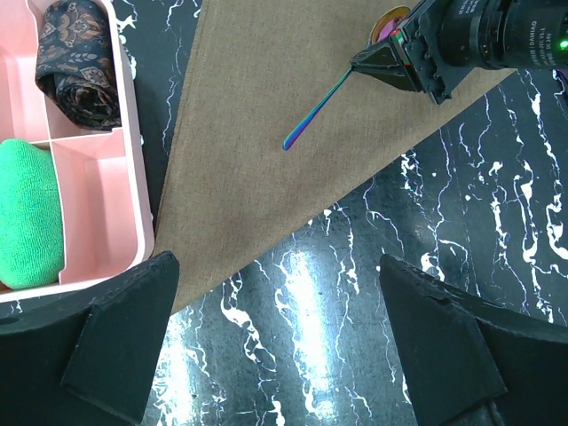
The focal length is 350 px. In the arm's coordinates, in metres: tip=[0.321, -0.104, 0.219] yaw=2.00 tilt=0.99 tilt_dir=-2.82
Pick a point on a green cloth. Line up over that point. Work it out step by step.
Green cloth: pixel (32, 259)
Going straight down, the gripper lands at: (250, 258)
Offset right in the picture: about -0.165 m
Offset up in the picture: about -0.003 m
Picture right, in the arm's axes = (cos(yaw), sin(yaw)) = (cos(2.00), sin(2.00)) = (-0.416, 0.909)
Picture up, in the arm's axes = (-sin(yaw), cos(yaw)) = (-0.909, -0.416)
Move = offset right * picture right + offset up * picture up = -0.165 * (-0.416, 0.909) + (-0.003) * (-0.909, -0.416) = (0.071, -0.149) m
Target = tip + move = (0.321, -0.104) + (0.071, -0.149) = (0.392, -0.253) m
Length of the move = sqrt(0.071^2 + (-0.149)^2) = 0.165 m
Lined up to begin with (within 0.02 m)? 0.165 >= 0.02, so no
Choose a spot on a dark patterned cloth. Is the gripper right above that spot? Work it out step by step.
Dark patterned cloth: pixel (75, 75)
Going straight down, the gripper lands at: (250, 258)
Offset right in the picture: about -0.143 m
Offset up in the picture: about 0.139 m
Picture right, in the arm's axes = (cos(yaw), sin(yaw)) = (cos(2.00), sin(2.00)) = (-0.416, 0.909)
Picture up, in the arm's axes = (-sin(yaw), cos(yaw)) = (-0.909, -0.416)
Move = offset right * picture right + offset up * picture up = -0.143 * (-0.416, 0.909) + 0.139 * (-0.909, -0.416) = (-0.067, -0.188) m
Target = tip + move = (0.321, -0.104) + (-0.067, -0.188) = (0.254, -0.292) m
Length of the move = sqrt((-0.067)^2 + (-0.188)^2) = 0.200 m
Lined up (within 0.02 m)? 0.200 >= 0.02, so no
